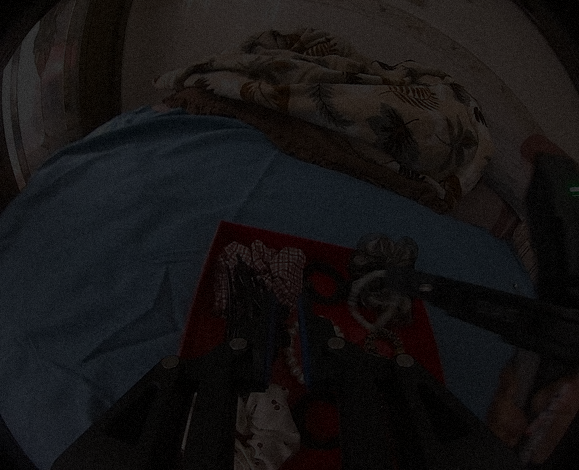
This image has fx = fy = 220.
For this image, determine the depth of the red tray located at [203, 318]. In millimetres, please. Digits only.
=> 177
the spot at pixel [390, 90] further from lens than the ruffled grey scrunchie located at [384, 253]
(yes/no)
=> Yes.
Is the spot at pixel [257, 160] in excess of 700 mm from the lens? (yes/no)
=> No.
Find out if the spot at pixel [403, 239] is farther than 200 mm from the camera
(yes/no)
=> Yes.
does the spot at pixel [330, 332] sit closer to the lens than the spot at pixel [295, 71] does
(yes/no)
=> Yes.
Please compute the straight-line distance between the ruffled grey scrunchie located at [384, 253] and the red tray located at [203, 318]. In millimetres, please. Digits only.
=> 193
